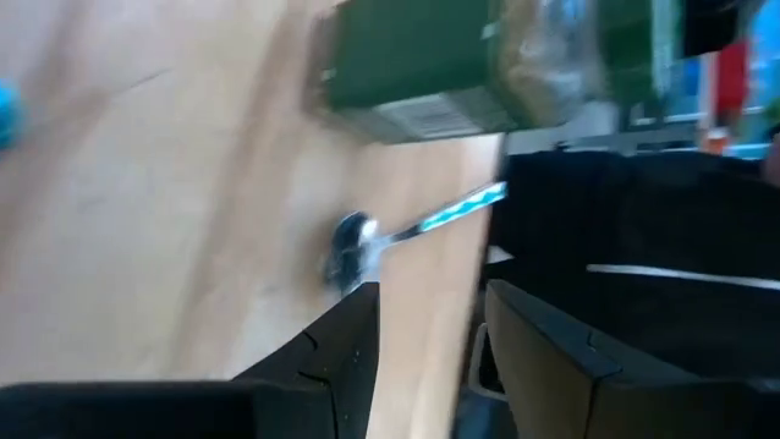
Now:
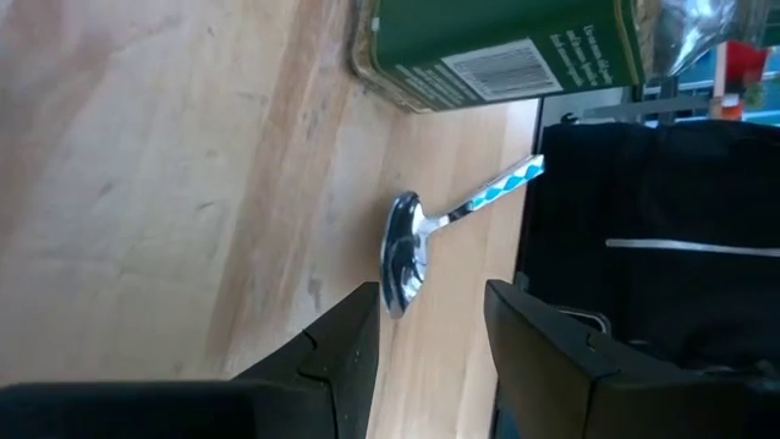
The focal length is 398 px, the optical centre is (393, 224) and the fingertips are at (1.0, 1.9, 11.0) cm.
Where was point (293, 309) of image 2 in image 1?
[249, 311]
